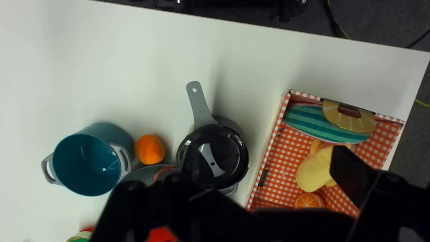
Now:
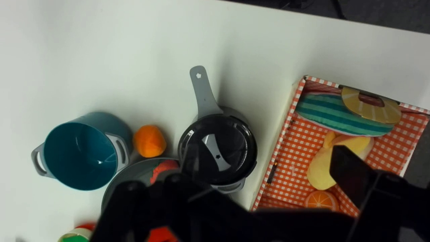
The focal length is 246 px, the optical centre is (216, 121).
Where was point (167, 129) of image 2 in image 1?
[166, 138]
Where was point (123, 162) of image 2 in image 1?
[126, 169]
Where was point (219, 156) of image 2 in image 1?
[214, 163]
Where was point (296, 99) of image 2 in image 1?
[282, 111]
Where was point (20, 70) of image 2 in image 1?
[29, 85]
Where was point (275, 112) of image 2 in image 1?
[266, 121]
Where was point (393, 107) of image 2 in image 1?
[368, 118]
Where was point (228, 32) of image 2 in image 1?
[221, 49]
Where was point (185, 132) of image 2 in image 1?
[183, 142]
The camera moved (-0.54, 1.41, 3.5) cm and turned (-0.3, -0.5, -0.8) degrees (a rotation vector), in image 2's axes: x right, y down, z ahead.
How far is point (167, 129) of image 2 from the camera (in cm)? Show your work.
Match in image 1: (166, 138)
Lens distortion: small
Without the rotation = (166, 138) rotated by (0.3, 0.5, 0.8) degrees = (168, 136)
Parallax in y = 136 - 129 = 7 px, too small to triangulate
Estimated depth ≈ 44.3 cm
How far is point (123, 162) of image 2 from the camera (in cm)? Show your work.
Match in image 1: (126, 169)
Lens distortion: small
Without the rotation = (126, 169) rotated by (0.3, 0.5, 0.8) degrees = (128, 166)
Parallax in x = 128 - 123 = 5 px, too small to triangulate
Estimated depth ≈ 37.5 cm
